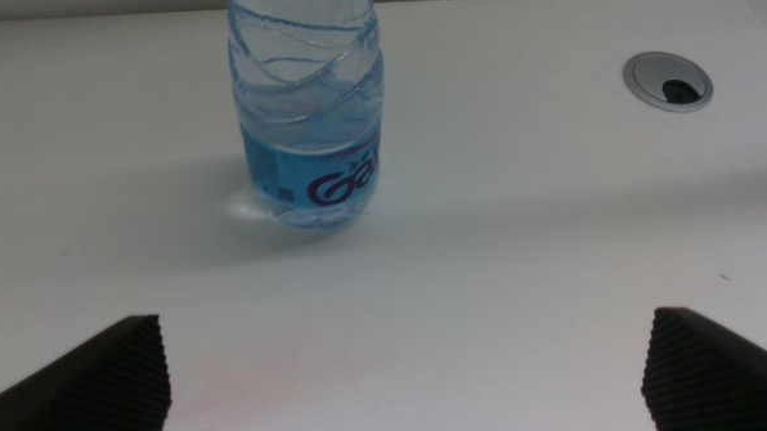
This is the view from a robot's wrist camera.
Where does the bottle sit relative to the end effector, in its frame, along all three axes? Left 0.043 m, up 0.022 m and forward 0.133 m.
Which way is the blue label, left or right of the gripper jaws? Left.
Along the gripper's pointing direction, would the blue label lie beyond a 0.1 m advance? Yes.
